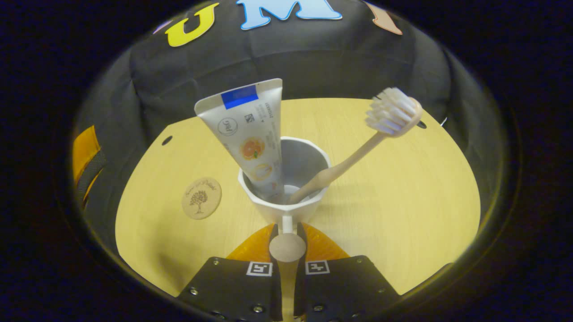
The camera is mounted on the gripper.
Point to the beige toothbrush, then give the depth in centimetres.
[361, 152], 7.9 centimetres

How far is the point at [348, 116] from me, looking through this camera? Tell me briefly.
Roughly 31.0 centimetres from the viewpoint.

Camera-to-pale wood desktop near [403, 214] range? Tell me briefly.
15.0 centimetres from the camera.

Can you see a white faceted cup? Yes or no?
Yes

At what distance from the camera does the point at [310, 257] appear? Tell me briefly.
7.2 centimetres from the camera.

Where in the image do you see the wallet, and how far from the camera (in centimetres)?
I'd need a view that shows the wallet, and this one doesn't.

